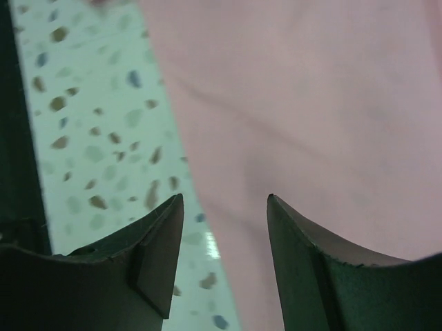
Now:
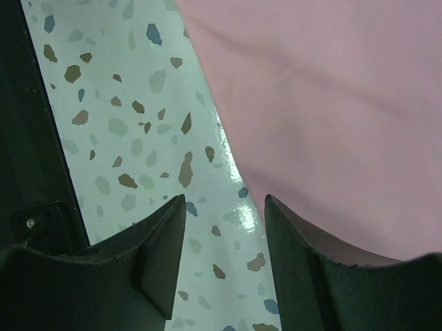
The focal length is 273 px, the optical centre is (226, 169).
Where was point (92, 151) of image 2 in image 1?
[68, 173]
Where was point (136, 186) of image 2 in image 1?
[105, 207]
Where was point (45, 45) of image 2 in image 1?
[36, 77]
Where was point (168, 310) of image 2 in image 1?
on the gripper
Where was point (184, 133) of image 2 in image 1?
[153, 164]
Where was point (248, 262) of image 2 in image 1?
[201, 280]
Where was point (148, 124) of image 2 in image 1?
[122, 153]
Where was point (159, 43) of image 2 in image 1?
[138, 87]
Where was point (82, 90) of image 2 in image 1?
[65, 119]
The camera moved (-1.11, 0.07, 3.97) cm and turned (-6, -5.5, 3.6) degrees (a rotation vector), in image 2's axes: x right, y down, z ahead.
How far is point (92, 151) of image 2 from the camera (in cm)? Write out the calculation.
In image 1: (68, 173)
Lens distortion: small
Corrected for the turn = (68, 173) rotated by (6, 5.5, -3.6) degrees = (101, 154)
Parallax in x = 101 - 92 = 9 px, too small to triangulate
Depth ≈ 25.3 cm
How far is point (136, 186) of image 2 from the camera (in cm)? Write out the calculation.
In image 1: (105, 207)
Lens distortion: small
Corrected for the turn = (105, 207) rotated by (6, 5.5, -3.6) degrees = (138, 184)
Parallax in x = 138 - 136 = 2 px, too small to triangulate
Depth ≈ 24.6 cm
